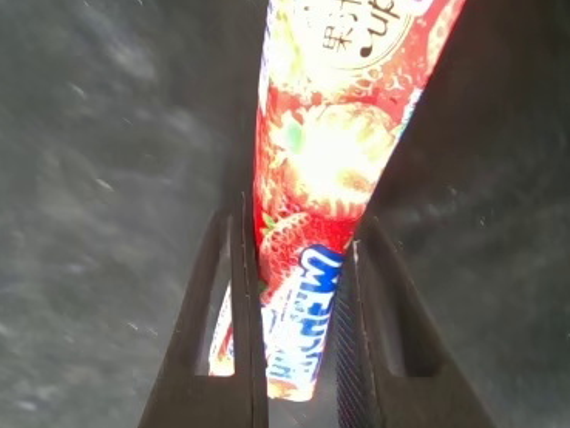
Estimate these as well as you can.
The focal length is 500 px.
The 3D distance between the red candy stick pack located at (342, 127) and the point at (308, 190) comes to 0.015 m.
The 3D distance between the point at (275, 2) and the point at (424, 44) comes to 0.025 m.
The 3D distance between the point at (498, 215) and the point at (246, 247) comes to 0.063 m.
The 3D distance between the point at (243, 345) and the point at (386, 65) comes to 0.054 m.
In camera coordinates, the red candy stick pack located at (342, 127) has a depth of 0.090 m.
